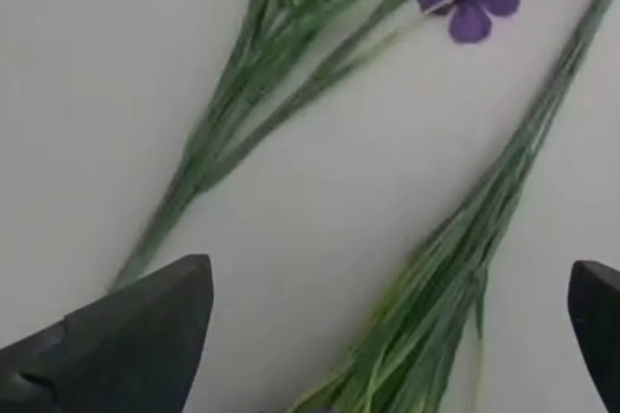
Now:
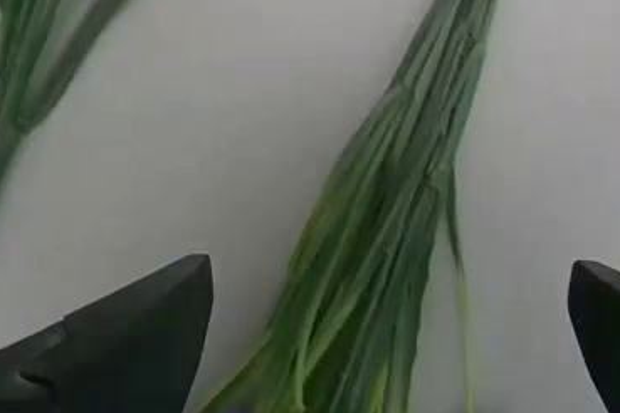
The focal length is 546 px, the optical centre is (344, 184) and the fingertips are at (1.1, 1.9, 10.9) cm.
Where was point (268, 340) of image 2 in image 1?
[350, 362]
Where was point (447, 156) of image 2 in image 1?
[487, 260]
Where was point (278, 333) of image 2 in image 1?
[360, 357]
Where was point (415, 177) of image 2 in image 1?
[466, 269]
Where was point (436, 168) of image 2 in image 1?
[479, 266]
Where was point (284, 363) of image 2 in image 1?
[361, 379]
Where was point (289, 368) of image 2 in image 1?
[365, 382]
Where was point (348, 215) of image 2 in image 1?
[417, 289]
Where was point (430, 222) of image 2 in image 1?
[468, 304]
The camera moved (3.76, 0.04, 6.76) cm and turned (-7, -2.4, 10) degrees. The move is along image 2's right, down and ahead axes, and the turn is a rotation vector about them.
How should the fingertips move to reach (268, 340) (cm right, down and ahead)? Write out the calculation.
Same point in image 1: (350, 362)
Lens distortion: small
Corrected for the turn = (350, 362) rotated by (7, 2.4, -10) degrees = (397, 286)
Parallax in x = 397 - 268 = 129 px
Pixels from centre = 397 - 344 = 53 px
Depth = (focal length * move right - pixels from centre * move ahead) / parallax = (546 * 3.76 - 53 * 6.76) / 129 = (2052.96 - 358.28) / 129 = 1694.68 / 129 = 13.1 cm
Right of the camera = (x - centre x) * depth / focal length = (268 - 344) * 13.1 / 546 = -1.8 cm
Down from the camera = (y - centre y) * depth / focal length = (340 - 184) * 13.1 / 546 = 3.7 cm
From the fingertips = (right, down, depth) - fingertips = (-1.8, 3.7, 13.1) - (1.1, 1.9, 10.9) = (-2.9, 1.8, 2.2) cm
Is that point where the fingertips would close? no
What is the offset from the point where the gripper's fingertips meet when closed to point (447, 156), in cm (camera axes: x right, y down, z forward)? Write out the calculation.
Same point in image 1: (487, 260)
Lens distortion: small
Corrected for the turn = (487, 260) rotated by (7, 2.4, -10) degrees = (516, 166)
Parallax in x = 516 - 447 = 69 px
Pixels from centre = 516 - 344 = 172 px
Depth = (focal length * move right - pixels from centre * move ahead) / parallax = (546 * 3.76 - 172 * 6.76) / 69 = (2052.96 - 1162.72) / 69 = 890.24 / 69 = 12.9 cm
Right of the camera = (x - centre x) * depth / focal length = (447 - 344) * 12.9 / 546 = 2.4 cm
Down from the camera = (y - centre y) * depth / focal length = (156 - 184) * 12.9 / 546 = -0.7 cm
From the fingertips = (right, down, depth) - fingertips = (2.4, -0.7, 12.9) - (1.1, 1.9, 10.9) = (1.3, -2.6, 2.0) cm
Is that point where the fingertips would close? no
